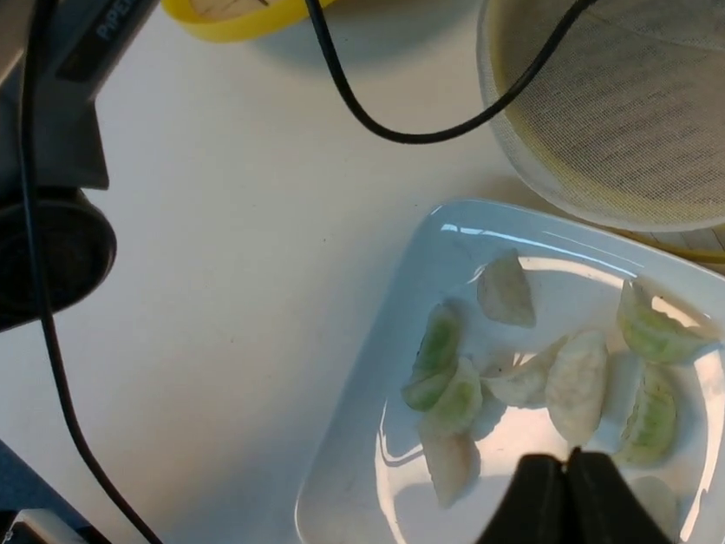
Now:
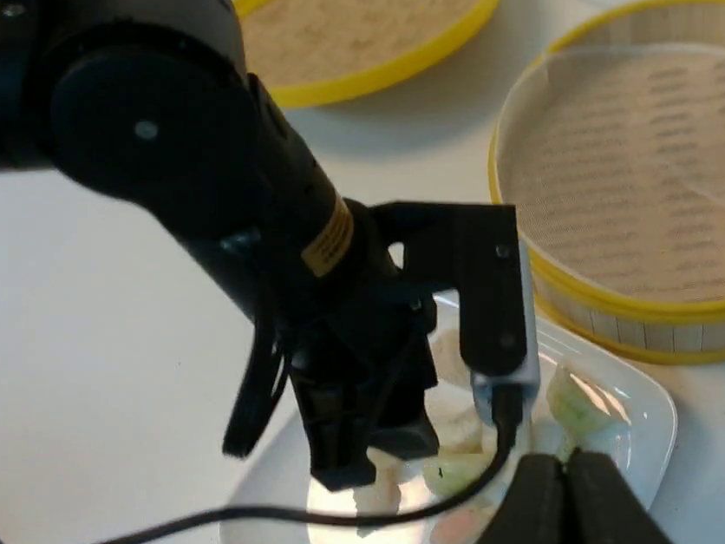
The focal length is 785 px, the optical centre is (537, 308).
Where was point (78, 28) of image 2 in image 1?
moved
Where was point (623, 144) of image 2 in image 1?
out of view
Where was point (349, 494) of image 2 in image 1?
[423, 464]
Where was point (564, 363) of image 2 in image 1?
[635, 280]
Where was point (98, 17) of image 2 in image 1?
moved
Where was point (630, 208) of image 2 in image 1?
[682, 67]
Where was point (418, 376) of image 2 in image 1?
moved
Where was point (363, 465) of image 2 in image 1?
moved
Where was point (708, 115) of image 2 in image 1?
out of view
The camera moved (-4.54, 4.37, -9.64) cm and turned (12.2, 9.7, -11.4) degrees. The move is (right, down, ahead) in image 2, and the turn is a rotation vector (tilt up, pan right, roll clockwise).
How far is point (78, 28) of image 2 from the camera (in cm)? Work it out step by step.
In image 1: it moved, so can't triangulate
Depth by eye: about 20.0 cm
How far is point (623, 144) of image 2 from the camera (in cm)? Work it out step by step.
In image 1: out of view, so can't triangulate
Depth by eye: about 57.8 cm
